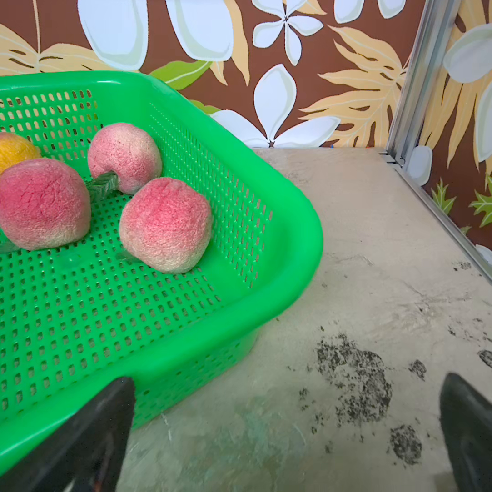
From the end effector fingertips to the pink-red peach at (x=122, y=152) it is 28.5 centimeters.
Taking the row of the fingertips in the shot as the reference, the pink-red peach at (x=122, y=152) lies above it.
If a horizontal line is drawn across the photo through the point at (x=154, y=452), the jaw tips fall above it.
